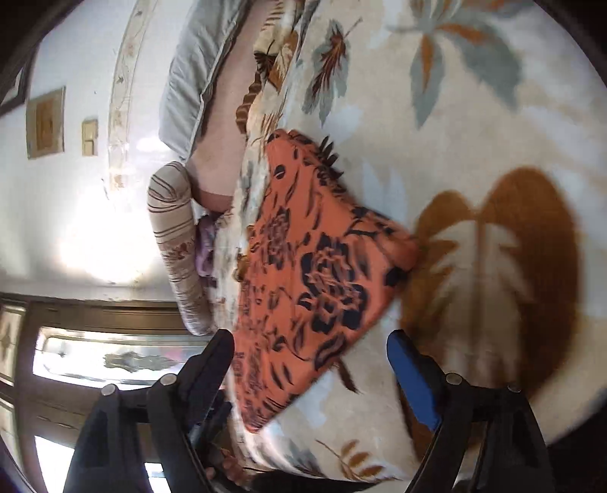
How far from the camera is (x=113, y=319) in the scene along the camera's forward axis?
3.494 ft

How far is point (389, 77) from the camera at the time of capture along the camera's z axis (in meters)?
0.122

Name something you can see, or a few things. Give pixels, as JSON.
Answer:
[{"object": "glazed wooden door", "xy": [113, 360]}]

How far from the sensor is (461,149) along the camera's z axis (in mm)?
85

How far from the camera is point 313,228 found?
179mm

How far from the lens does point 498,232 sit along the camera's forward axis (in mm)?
72

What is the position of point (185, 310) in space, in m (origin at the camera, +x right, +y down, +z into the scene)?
(-0.514, 0.186, 0.873)

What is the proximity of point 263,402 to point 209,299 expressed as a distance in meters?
0.785

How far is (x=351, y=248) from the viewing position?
0.135 meters

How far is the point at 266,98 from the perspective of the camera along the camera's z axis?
1.352 ft

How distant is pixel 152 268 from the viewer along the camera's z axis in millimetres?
1197

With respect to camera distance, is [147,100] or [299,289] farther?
[147,100]

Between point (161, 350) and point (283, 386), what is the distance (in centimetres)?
129.8

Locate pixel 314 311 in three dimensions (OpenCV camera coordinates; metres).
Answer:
(0.005, 0.034, 0.172)

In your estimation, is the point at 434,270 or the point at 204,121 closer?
the point at 434,270

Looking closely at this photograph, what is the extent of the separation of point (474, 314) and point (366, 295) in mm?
60

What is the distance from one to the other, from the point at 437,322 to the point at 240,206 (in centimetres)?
56.8

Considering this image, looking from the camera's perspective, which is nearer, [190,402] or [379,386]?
[190,402]
